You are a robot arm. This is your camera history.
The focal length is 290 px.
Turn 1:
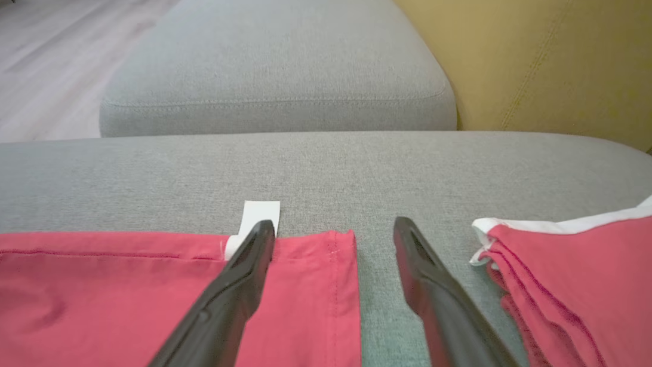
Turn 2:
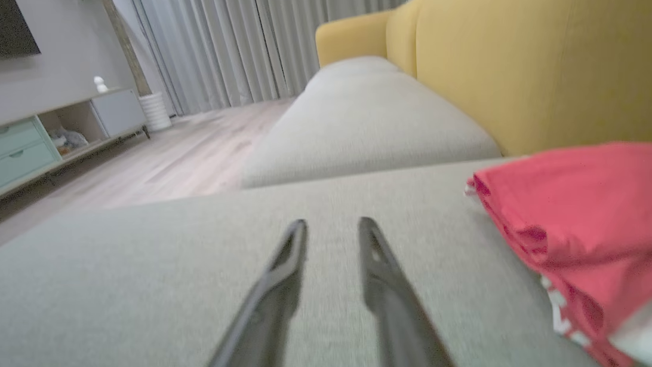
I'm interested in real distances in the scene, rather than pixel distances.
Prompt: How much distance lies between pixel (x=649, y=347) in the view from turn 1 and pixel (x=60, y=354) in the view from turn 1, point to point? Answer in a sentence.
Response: The distance is about 27 centimetres.

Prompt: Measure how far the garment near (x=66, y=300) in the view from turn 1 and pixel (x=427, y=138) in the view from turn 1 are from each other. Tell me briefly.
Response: 31 centimetres or so.

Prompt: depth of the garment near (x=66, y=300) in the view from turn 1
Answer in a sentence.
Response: That's 15 centimetres.

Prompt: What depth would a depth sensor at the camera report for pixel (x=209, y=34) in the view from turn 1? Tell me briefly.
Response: Approximately 50 centimetres.

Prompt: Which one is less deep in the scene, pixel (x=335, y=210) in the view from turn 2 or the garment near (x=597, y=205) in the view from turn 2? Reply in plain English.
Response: The garment near (x=597, y=205) in the view from turn 2, I think.

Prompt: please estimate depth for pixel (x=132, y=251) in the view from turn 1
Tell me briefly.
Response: Somewhere near 17 centimetres.

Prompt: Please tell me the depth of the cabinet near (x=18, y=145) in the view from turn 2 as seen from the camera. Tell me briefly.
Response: Estimated at 172 centimetres.

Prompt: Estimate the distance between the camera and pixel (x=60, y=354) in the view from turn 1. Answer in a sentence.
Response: The depth is 13 centimetres.

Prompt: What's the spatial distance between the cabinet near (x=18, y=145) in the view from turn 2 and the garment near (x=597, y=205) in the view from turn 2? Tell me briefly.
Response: ~255 centimetres

